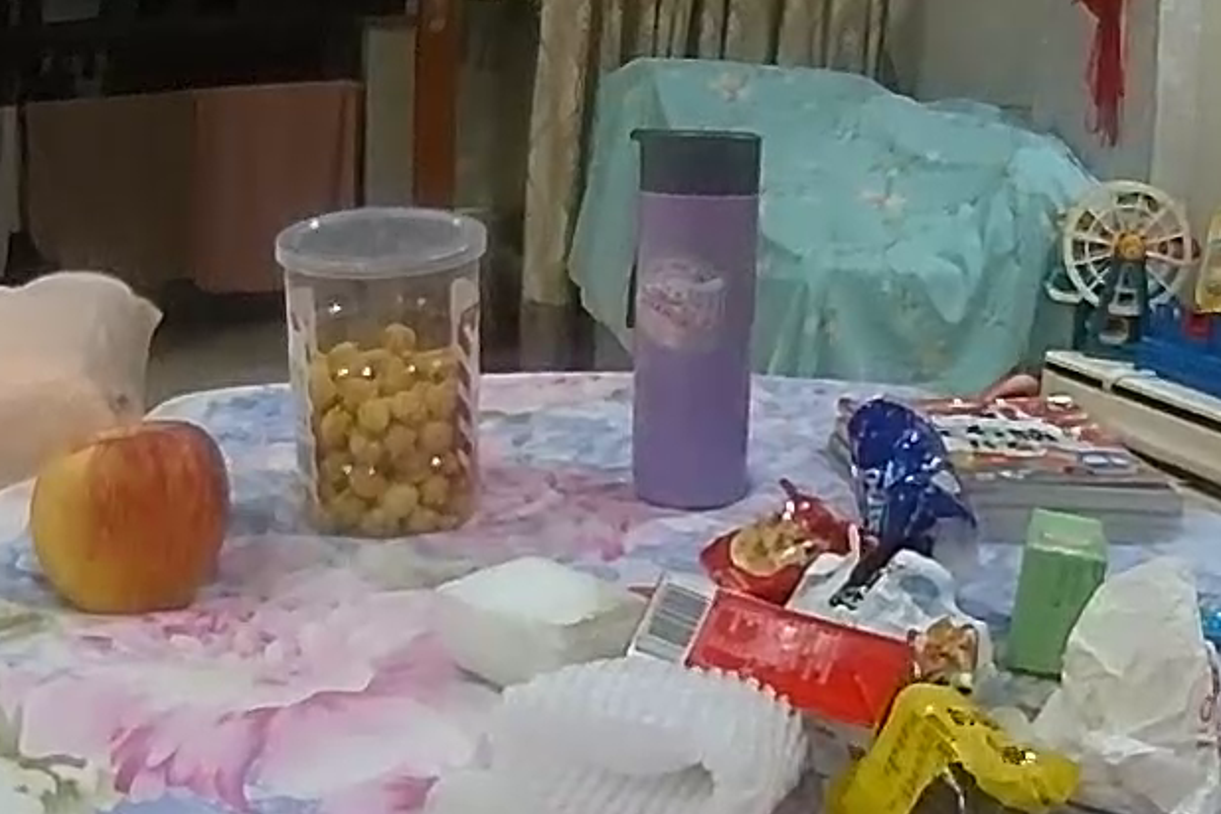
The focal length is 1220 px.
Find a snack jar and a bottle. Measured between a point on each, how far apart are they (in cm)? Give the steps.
Snack jar: pixel (378, 370), depth ≈ 54.5 cm
Bottle: pixel (694, 315), depth ≈ 59.7 cm
Gap across the image ≈ 14.9 cm
Depth gap = 59.7 - 54.5 = 5.2 cm
Straight-line distance = sqrt(gap across the image^2 + depth gap^2) = sqrt(14.9^2 + 5.2^2) = 15.8 cm
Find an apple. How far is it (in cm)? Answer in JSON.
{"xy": [129, 516], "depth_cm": 44.8}
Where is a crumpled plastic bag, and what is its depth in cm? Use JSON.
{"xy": [1139, 690], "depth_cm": 33.9}
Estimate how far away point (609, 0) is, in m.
2.583
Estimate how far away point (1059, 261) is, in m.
2.121
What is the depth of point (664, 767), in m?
0.311
